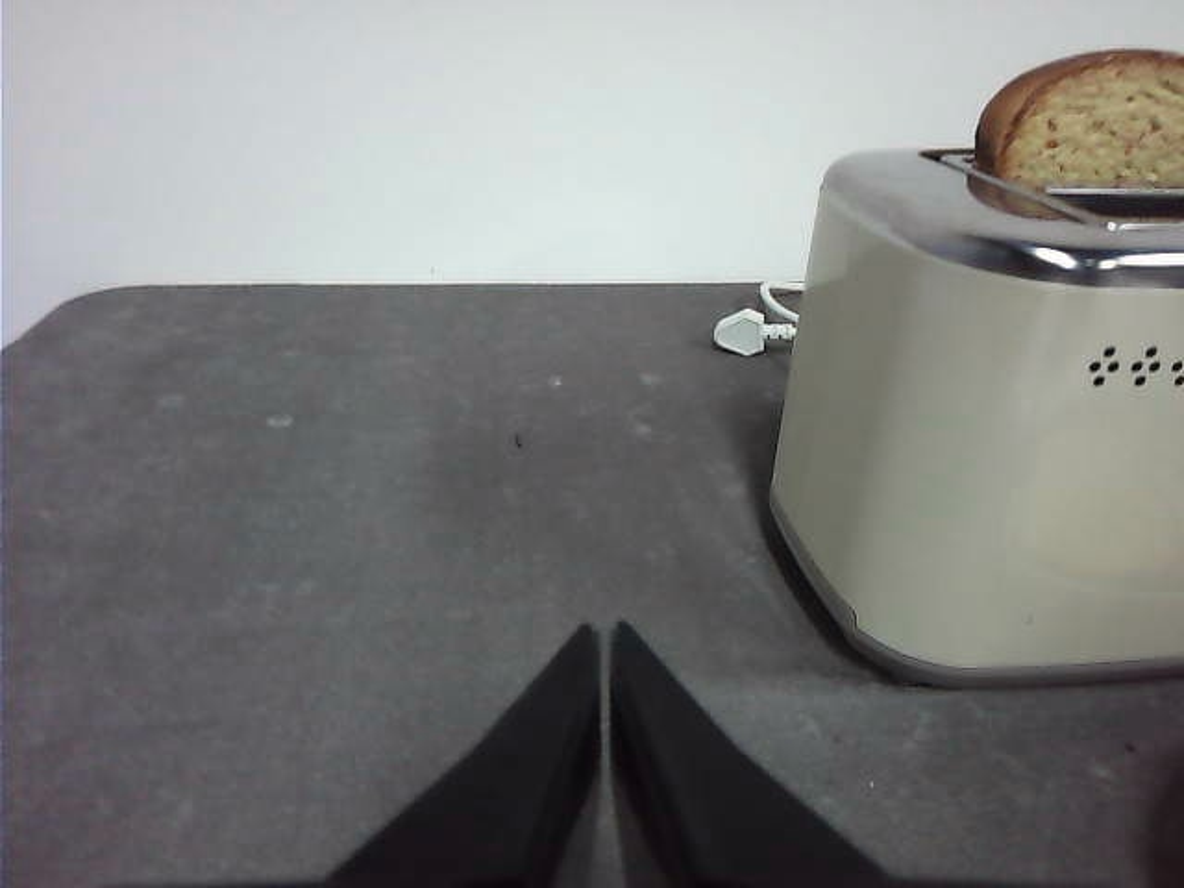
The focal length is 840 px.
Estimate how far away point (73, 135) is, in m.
0.649
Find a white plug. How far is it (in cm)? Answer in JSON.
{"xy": [742, 335], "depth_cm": 63.0}
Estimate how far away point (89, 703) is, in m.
0.320
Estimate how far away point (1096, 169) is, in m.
0.330
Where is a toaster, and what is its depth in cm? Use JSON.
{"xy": [999, 426], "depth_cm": 26.7}
